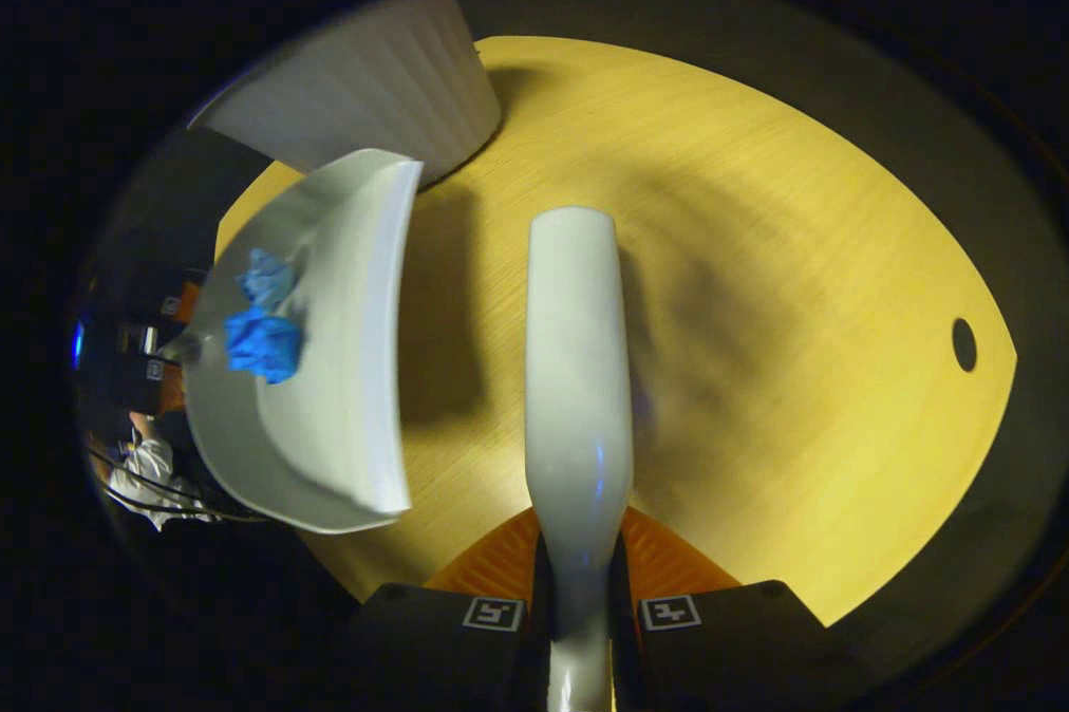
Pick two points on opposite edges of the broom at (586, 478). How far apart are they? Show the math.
Actual span ≈ 3.1 cm
Edge pixels: (526, 478), (632, 478)
Span in pixels = 632 − 526 = 106 px
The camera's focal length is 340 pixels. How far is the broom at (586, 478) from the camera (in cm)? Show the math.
Distance from the camera = focal length × actual span ÷ span in pixels = 340 × 3.1 ÷ 106 = 9.9 cm
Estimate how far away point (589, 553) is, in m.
0.092
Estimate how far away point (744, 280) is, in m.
0.168
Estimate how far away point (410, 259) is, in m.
0.190
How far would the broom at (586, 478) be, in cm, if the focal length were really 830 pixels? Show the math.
Distance from the camera = focal length × actual span ÷ span in pixels = 830 × 3.1 ÷ 106 = 24.3 cm
